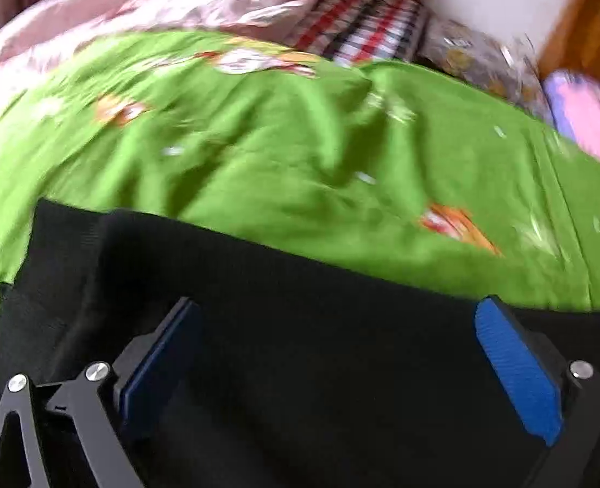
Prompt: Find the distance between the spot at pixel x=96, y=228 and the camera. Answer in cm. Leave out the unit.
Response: 14.9

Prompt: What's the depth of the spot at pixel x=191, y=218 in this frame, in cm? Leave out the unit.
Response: 20.0

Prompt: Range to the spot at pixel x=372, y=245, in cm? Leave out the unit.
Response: 21.1

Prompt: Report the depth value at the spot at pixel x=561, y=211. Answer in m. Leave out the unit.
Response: 0.265

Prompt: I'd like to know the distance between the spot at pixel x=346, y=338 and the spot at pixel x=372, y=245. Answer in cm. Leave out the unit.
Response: 6.9

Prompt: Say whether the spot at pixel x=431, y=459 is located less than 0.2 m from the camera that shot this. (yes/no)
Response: yes

